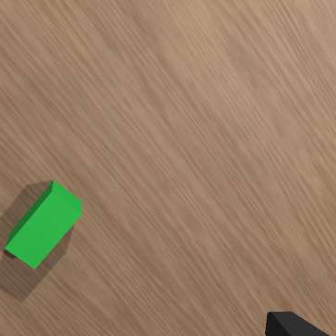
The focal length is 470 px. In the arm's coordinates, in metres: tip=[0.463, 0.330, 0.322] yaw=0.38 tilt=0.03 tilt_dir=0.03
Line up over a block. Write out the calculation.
Block: pixel (44, 225)
Where the gripper would land: (78, 95)
Error right in the image ~ -0.028 m
Error up in the image ~ -0.098 m
Image right, in the arm's axes = (cos(yaw), sin(yaw)) = (cos(0.38), sin(0.38)) = (0.929, 0.371)
Image up, in the arm's axes = (-sin(yaw), cos(yaw)) = (-0.371, 0.929)
Move = error right * image right + error up * image up = -0.028 * (0.929, 0.371) + (-0.098) * (-0.371, 0.929) = (0.010, -0.101) m
Goal = tip + move = (0.463, 0.330) + (0.010, -0.101) = (0.473, 0.229) m
Distance to move = sqrt(0.010**2 + (-0.101)**2) = 0.101 m
Lined up before the move (within 0.02 m)? 0.101 >= 0.02, so no
